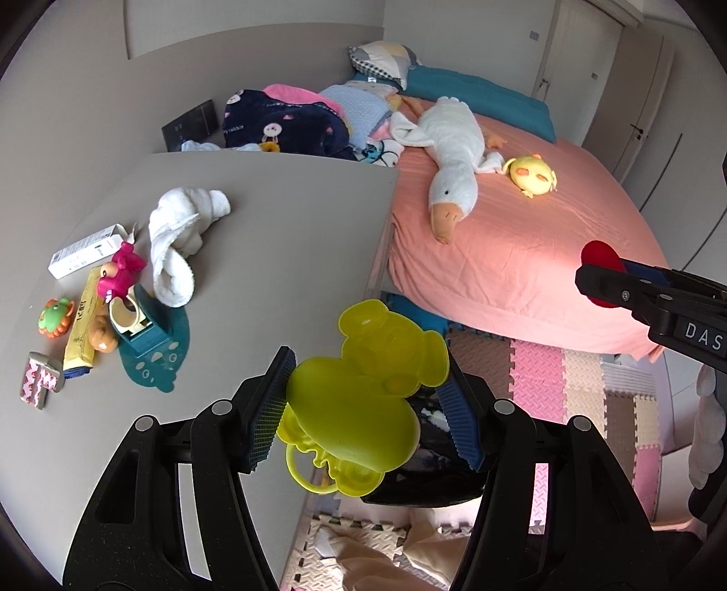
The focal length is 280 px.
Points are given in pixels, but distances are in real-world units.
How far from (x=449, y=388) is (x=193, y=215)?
236 mm

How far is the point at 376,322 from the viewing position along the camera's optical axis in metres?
0.10

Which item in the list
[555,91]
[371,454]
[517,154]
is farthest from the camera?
[555,91]

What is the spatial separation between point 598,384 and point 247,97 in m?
1.67

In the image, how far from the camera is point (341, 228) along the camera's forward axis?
0.28 metres

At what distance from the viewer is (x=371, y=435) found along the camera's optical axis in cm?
8.3

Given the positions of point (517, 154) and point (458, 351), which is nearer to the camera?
point (458, 351)

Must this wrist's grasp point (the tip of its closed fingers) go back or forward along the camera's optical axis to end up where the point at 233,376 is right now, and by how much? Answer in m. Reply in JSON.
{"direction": "forward", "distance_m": 0.050}

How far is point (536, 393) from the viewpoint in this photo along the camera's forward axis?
35.37 inches

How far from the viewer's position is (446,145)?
2.709ft

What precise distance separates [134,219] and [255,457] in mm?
374

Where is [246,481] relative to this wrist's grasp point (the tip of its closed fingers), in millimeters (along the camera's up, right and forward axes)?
(-89, -76, 7)

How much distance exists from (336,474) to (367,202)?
0.893 ft

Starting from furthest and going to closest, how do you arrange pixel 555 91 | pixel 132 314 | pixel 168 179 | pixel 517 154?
pixel 555 91
pixel 517 154
pixel 168 179
pixel 132 314

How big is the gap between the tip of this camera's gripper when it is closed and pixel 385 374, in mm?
37

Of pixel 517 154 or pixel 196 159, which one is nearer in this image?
pixel 196 159

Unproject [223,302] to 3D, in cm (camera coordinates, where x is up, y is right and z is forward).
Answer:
(-1.1, -11.9, 21.6)

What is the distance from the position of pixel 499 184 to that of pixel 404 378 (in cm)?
102.1

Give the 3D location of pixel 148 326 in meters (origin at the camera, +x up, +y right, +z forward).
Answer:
(-0.029, -0.172, 0.172)

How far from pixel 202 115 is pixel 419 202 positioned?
62.2cm

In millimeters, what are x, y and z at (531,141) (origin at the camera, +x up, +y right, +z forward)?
(889, 1001, 1293)

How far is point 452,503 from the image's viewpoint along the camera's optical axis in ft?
1.67

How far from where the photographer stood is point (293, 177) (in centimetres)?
32.8

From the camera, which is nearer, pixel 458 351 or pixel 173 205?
pixel 173 205

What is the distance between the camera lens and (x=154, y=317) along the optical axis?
17.6 cm

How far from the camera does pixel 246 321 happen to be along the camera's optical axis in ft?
0.68

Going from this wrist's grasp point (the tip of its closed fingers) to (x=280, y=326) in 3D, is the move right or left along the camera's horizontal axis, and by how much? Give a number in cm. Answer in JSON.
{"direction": "left", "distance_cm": 6.5}
